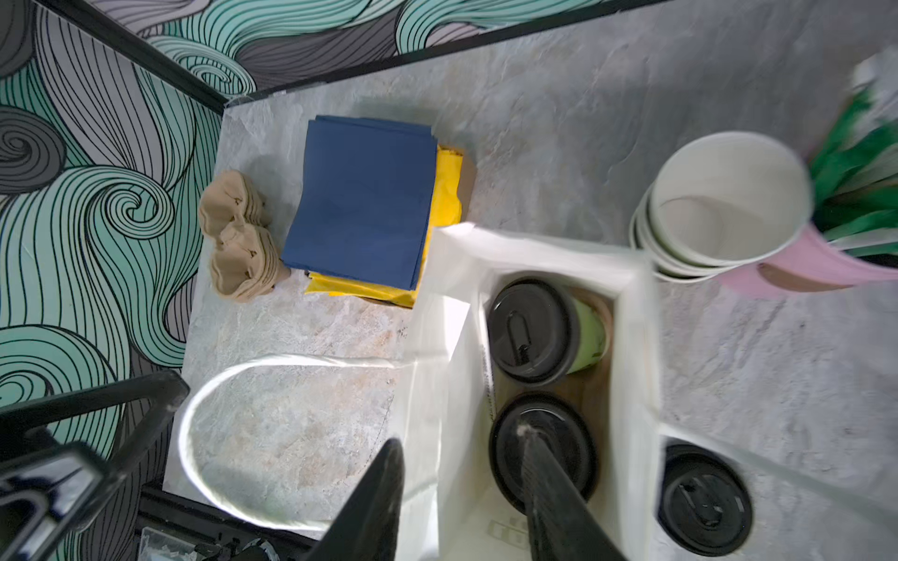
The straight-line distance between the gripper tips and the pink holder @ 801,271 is 30.3cm.
